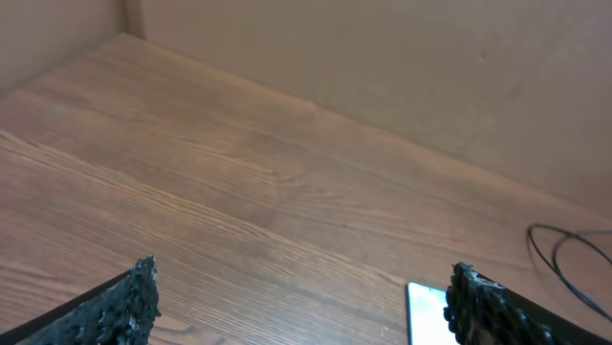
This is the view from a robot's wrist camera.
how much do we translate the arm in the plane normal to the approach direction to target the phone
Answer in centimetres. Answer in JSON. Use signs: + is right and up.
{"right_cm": 17.2, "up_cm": -31.4}
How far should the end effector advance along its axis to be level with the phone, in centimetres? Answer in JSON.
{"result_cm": 22.8}
